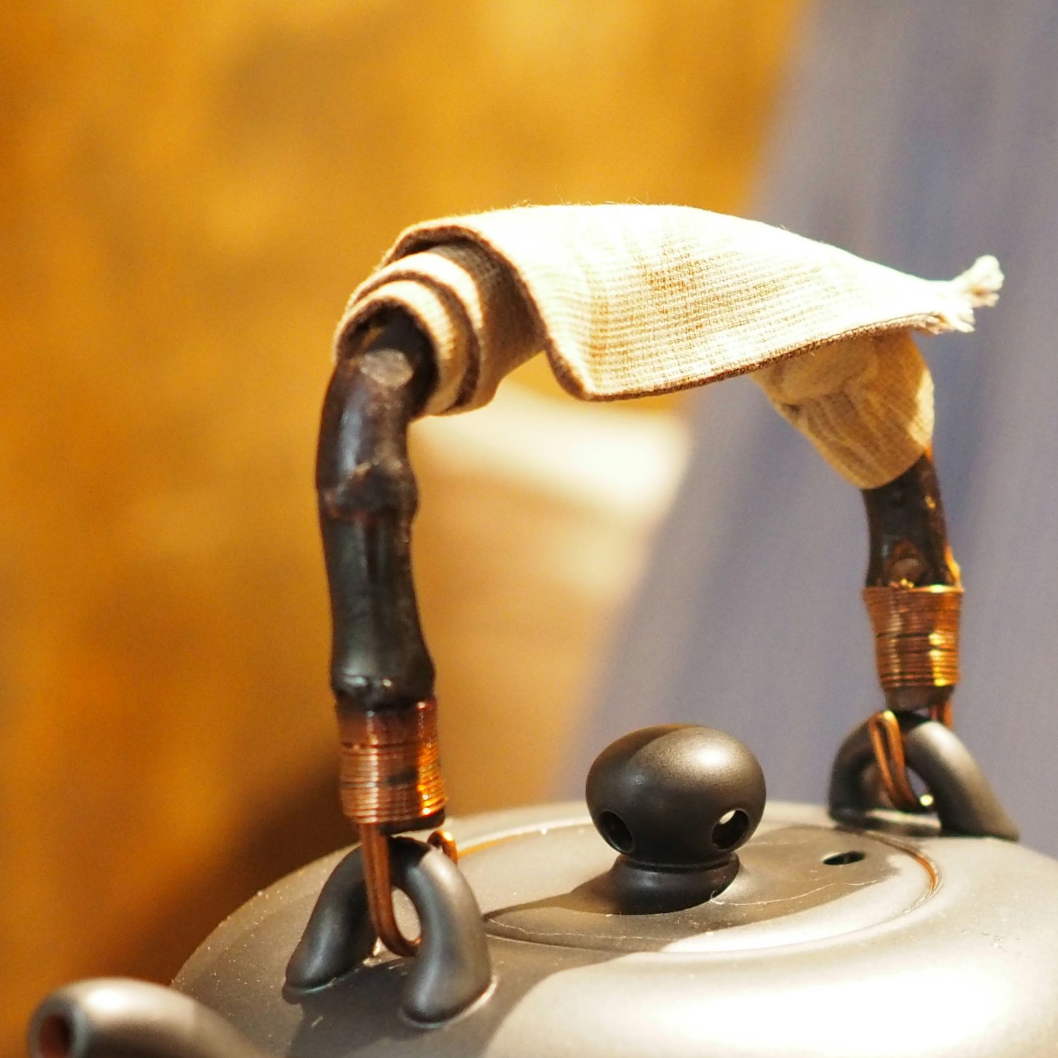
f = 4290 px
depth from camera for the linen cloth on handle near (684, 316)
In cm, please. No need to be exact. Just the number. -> 63
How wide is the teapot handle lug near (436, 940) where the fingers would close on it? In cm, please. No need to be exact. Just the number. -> 3
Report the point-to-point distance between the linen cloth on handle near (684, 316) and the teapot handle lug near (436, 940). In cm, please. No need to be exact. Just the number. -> 10
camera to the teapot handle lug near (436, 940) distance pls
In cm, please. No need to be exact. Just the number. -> 61
